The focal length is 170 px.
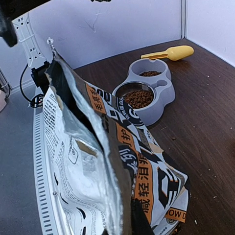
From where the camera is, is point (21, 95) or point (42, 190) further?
point (21, 95)

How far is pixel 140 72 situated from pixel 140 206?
57.1cm

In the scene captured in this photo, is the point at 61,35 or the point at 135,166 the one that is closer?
the point at 135,166

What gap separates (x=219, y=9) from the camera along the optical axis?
0.536 m

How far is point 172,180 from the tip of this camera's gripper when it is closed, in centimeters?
6.1

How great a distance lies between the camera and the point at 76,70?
28.64 inches

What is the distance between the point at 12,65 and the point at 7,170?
1.636ft

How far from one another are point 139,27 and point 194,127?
611 mm

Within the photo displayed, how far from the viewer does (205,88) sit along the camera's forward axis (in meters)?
0.513

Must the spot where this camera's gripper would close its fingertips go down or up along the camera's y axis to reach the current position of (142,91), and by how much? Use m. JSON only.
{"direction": "up", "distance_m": 0.131}

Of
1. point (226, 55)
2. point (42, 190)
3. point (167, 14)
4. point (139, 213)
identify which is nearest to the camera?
point (139, 213)

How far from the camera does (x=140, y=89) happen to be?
50.2 centimetres

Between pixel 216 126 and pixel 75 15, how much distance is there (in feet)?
2.294

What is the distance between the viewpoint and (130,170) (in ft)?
0.323

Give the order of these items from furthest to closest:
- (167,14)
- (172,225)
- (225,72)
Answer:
1. (167,14)
2. (225,72)
3. (172,225)

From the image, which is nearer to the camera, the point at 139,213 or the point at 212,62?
the point at 139,213

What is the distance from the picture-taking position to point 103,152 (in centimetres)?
8.3

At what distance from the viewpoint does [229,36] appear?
0.560 m

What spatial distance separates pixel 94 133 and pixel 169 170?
0.090 m

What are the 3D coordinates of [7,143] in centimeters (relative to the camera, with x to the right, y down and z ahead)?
(-38.1, 8.8, 48.3)

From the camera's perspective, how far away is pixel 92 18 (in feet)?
2.172

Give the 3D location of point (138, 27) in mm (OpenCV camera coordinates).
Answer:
(103, -463, 762)

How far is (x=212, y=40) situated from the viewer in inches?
26.40

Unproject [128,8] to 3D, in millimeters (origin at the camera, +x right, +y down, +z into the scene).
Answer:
(45, -523, 680)

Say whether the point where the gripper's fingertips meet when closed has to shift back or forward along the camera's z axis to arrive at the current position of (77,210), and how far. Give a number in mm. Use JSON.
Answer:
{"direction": "forward", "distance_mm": 62}

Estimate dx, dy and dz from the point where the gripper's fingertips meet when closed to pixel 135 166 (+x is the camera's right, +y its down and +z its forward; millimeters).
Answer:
(6, -21, 17)

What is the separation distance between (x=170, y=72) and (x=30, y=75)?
0.636 meters
